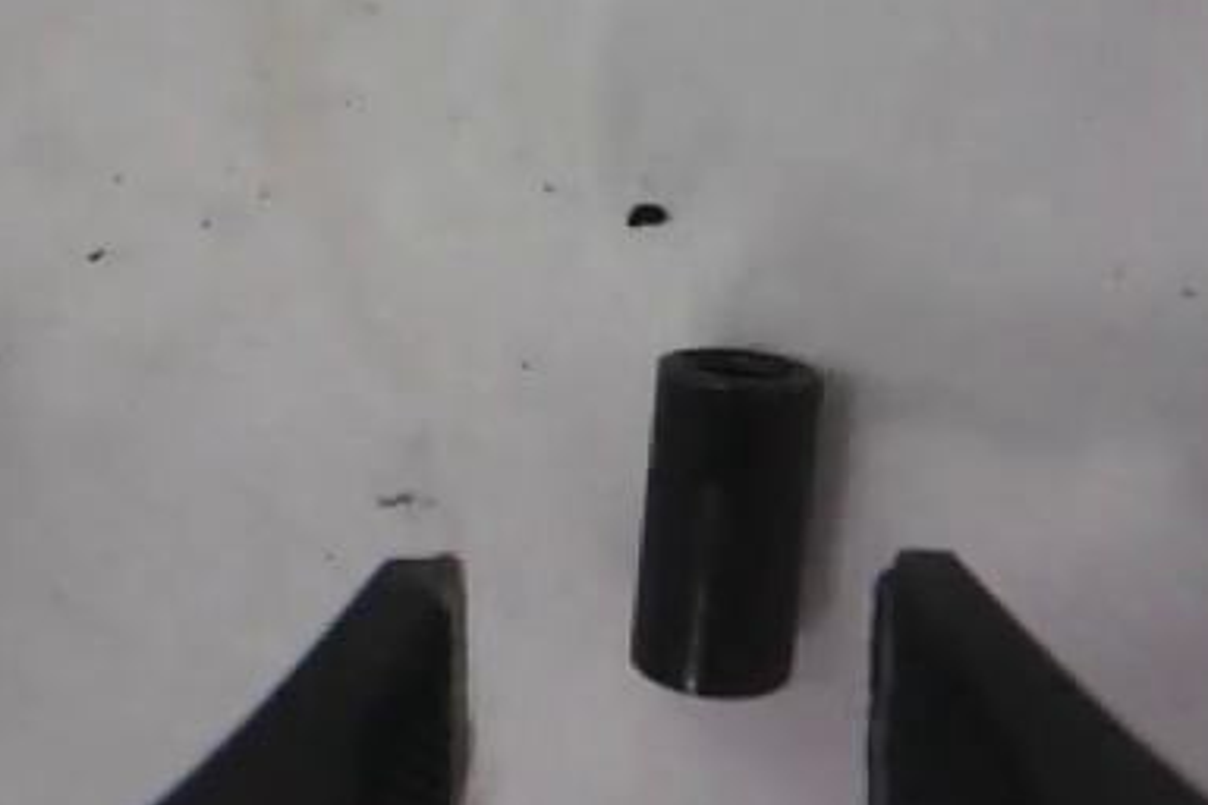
longest extent of the black sleeve at (731,520) (cm) = 3.7
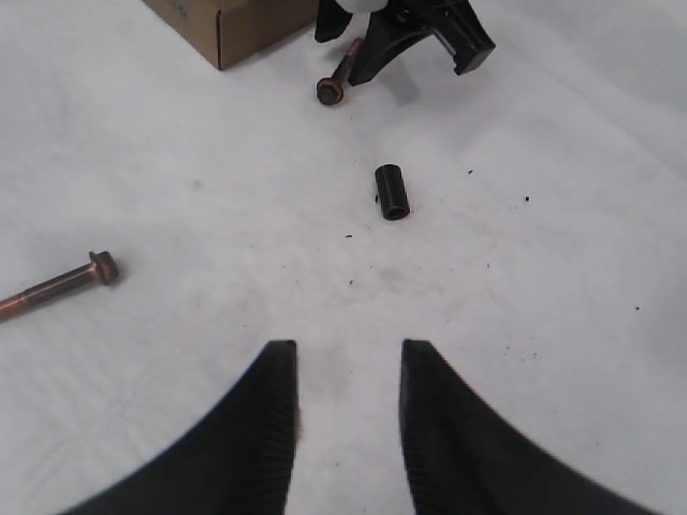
longest extent of the sleeve at (393,192) (cm) = 3.6
